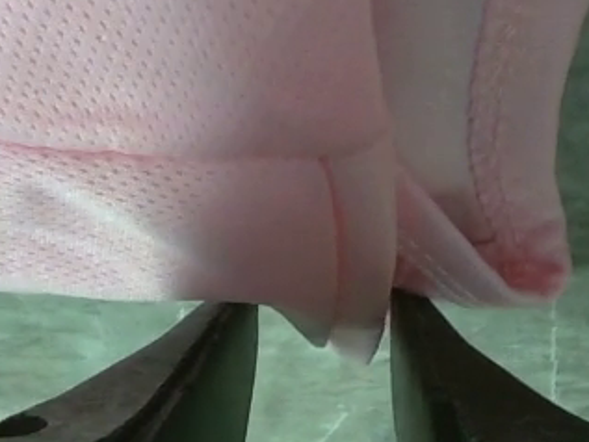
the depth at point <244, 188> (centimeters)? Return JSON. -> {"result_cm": 10.0}
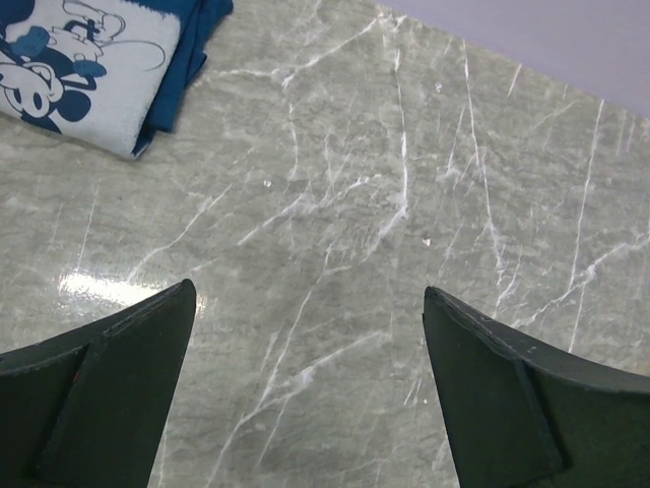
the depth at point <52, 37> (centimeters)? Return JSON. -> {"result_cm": 32.3}
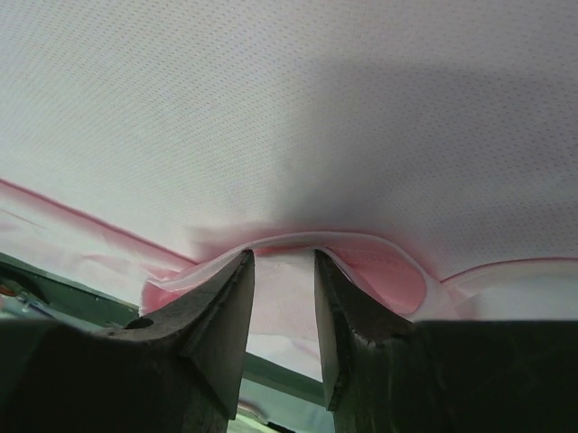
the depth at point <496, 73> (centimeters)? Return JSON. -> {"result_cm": 7.1}
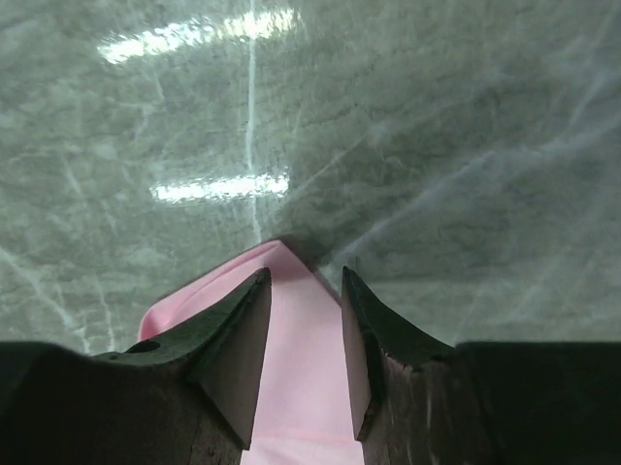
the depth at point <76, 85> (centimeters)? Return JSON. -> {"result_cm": 12.9}
